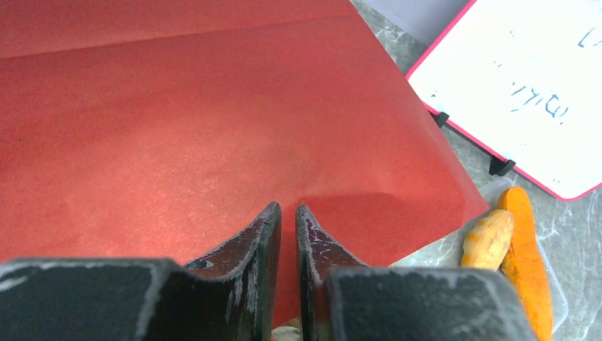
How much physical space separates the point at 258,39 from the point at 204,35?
0.044m

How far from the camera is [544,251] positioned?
1.720 feet

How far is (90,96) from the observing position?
20.2cm

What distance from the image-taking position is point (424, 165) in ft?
0.815

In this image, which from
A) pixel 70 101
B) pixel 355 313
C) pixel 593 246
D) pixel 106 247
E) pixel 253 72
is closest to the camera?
pixel 355 313

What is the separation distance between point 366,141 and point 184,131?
0.136 m

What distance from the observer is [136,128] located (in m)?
0.200

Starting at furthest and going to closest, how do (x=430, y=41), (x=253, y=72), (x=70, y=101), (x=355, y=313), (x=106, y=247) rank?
1. (x=430, y=41)
2. (x=253, y=72)
3. (x=70, y=101)
4. (x=106, y=247)
5. (x=355, y=313)

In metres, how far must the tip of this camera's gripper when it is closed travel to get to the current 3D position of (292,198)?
0.057

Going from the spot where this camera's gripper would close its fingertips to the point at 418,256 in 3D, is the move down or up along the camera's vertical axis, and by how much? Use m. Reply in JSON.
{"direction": "down", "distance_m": 0.097}

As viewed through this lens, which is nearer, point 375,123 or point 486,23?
point 375,123

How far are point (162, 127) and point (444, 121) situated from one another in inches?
14.99

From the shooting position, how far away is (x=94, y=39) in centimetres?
21.8

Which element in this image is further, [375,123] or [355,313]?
[375,123]

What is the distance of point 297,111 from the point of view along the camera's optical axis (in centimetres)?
23.8

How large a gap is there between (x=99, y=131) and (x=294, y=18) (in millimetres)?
187

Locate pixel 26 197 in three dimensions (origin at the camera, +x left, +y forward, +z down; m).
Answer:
(0.153, 0.169, 0.014)

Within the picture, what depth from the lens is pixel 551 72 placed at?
1.311 feet

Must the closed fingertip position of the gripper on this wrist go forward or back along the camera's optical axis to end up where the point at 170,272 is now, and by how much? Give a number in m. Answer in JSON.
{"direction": "back", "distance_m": 0.116}

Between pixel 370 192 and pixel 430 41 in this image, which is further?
pixel 430 41

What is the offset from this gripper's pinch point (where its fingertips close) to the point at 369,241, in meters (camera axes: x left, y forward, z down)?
(-0.052, 0.055, 0.028)

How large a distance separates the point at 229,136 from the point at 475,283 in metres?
0.198

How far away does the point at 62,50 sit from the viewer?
0.687ft

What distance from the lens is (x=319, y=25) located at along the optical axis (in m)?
0.282

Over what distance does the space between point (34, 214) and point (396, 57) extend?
476 mm

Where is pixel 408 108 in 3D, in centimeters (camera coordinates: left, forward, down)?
(-9.6, 27.2, -5.7)

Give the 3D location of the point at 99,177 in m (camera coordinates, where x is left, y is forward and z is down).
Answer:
(0.121, 0.183, 0.003)
